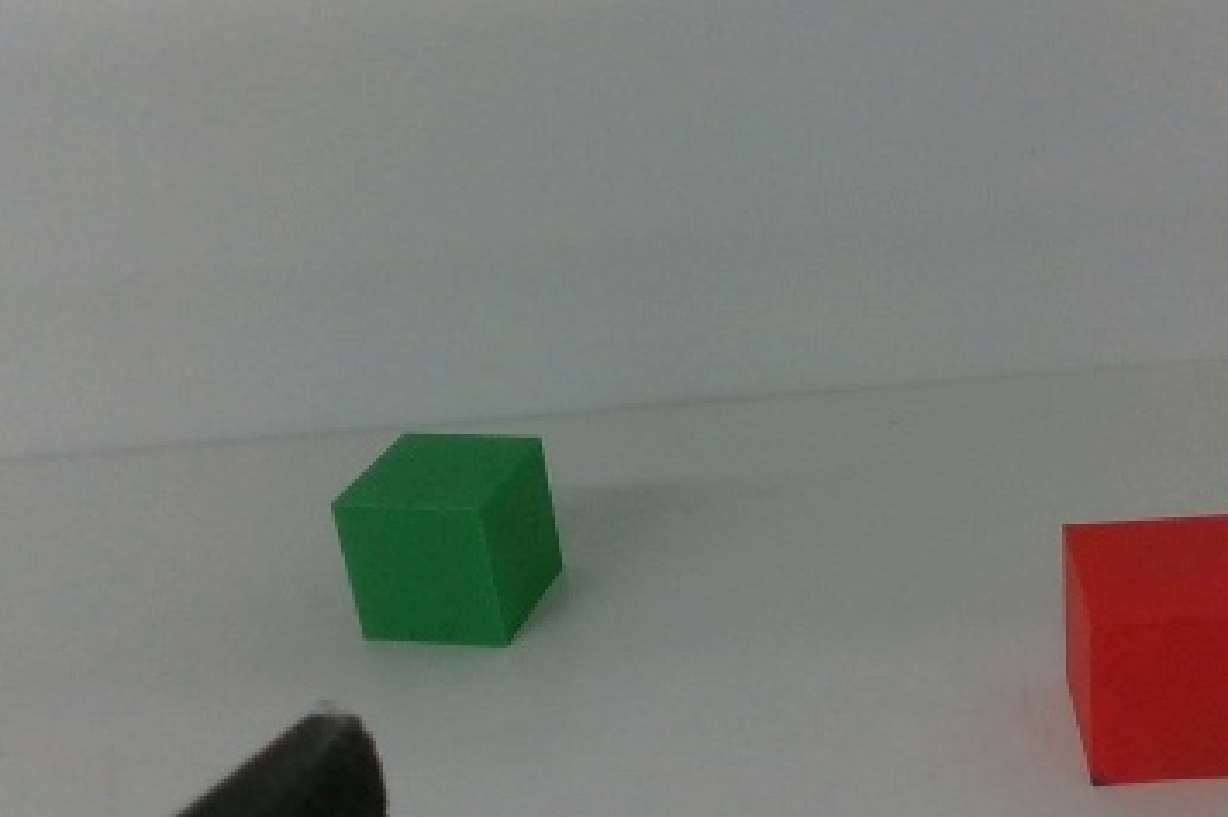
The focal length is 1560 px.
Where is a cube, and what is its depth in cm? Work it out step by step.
Location: (1177, 604)
Edges: (1172, 518), (1188, 776)
Span in pixels = sqrt((1188 - 1172)**2 + (776 - 518)**2) = 258 px
Physical span ~ 6.6 cm
Distance = focal length * physical span / span in pixels = 1560 * 6.6 / 258 = 39.9 cm
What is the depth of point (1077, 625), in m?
0.407
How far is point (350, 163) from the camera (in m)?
0.599
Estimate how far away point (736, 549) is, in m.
0.534
